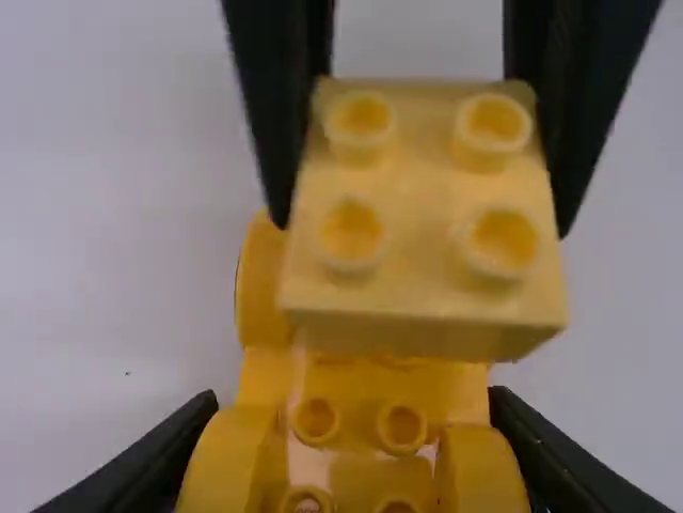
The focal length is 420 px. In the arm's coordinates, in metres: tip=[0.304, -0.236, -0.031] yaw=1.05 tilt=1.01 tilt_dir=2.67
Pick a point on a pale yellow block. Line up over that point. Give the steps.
Pale yellow block: pixel (422, 202)
Going straight down, the gripper lands at: (352, 412)
Error right in the picture ~ 0.013 m
Error up in the picture ~ 0.012 m
Picture right, in the arm's axes = (cos(yaw), sin(yaw)) = (cos(1.05), sin(1.05)) = (0.498, 0.867)
Picture up, in the arm's axes = (-sin(yaw), cos(yaw)) = (-0.867, 0.498)
Move = error right * picture right + error up * picture up = 0.013 * (0.498, 0.867) + 0.012 * (-0.867, 0.498) = (-0.004, 0.017) m
New position = tip + move = (0.304, -0.236) + (-0.004, 0.017) = (0.300, -0.219) m
Distance to move = sqrt((-0.004)**2 + 0.017**2) = 0.017 m
Lined up before moving (within 0.02 m)? 0.017 < 0.02, so yes
